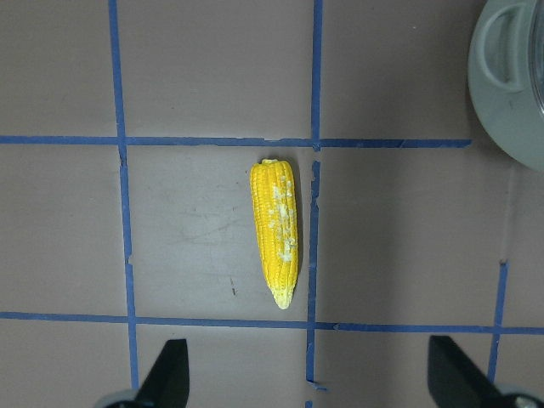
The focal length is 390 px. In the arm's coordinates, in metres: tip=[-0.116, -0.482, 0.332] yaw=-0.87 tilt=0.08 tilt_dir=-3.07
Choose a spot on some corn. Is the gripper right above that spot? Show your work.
Corn: pixel (270, 178)
Spot straight below the gripper: (297, 204)
Offset right in the image ≈ -0.031 m
Offset up in the image ≈ 0.036 m
Image right, in the arm's axes = (cos(yaw), sin(yaw)) = (cos(-0.87), sin(-0.87)) = (0.645, -0.764)
Image up, in the arm's axes = (-sin(yaw), cos(yaw)) = (0.764, 0.645)
Move = offset right * image right + offset up * image up = -0.031 * (0.645, -0.764) + 0.036 * (0.764, 0.645) = (0.008, 0.047) m
New position = tip + move = (-0.116, -0.482) + (0.008, 0.047) = (-0.108, -0.435) m
Length of the move = sqrt(0.008^2 + 0.047^2) = 0.048 m
Lined up (within 0.02 m)? 0.048 >= 0.02, so no
